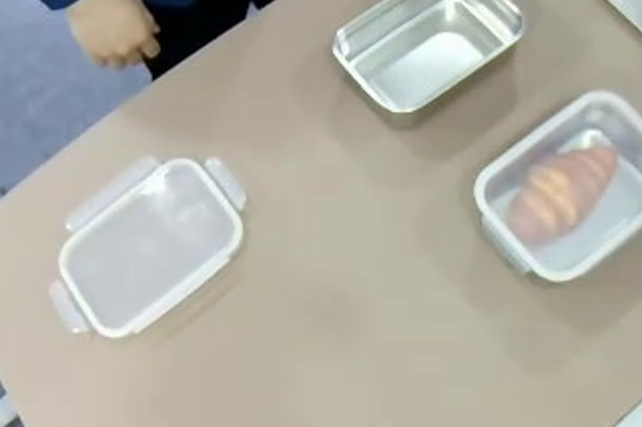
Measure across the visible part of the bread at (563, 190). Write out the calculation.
Real size ≈ 7.1 cm
Opposite edges: (536, 163), (587, 214)
Apparent size = √((587 - 536)² + (214 - 163)²) = 72 px
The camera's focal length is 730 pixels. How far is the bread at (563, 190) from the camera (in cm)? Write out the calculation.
Depth = focal length × real size / apparent size = 730 × 7.1 / 72 = 72.0 cm
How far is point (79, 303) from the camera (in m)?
0.707
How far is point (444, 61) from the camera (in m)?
0.772
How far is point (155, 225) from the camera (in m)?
0.725
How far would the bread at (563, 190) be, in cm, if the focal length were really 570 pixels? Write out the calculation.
Depth = focal length × real size / apparent size = 570 × 7.1 / 72 = 56.2 cm
